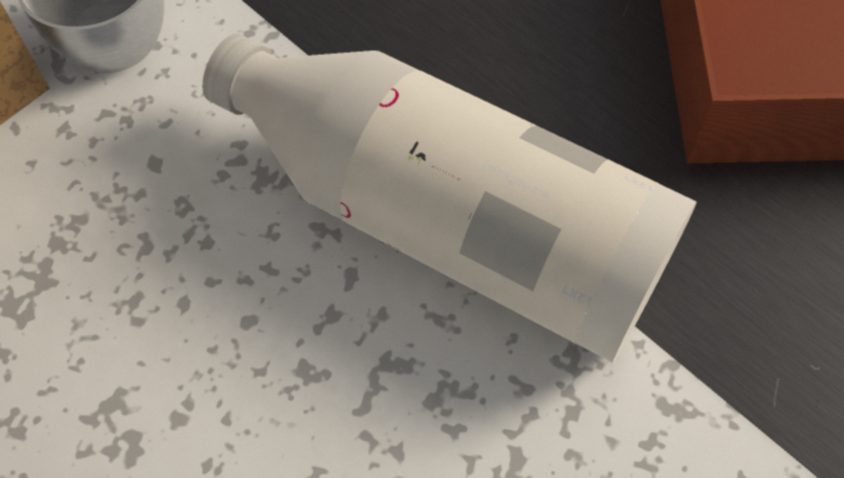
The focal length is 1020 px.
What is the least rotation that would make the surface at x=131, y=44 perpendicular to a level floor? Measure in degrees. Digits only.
9
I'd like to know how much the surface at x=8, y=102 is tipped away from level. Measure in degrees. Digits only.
90
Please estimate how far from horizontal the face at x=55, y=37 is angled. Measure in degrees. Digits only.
88
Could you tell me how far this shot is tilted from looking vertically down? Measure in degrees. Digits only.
27
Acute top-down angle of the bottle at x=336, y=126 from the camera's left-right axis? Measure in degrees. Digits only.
31
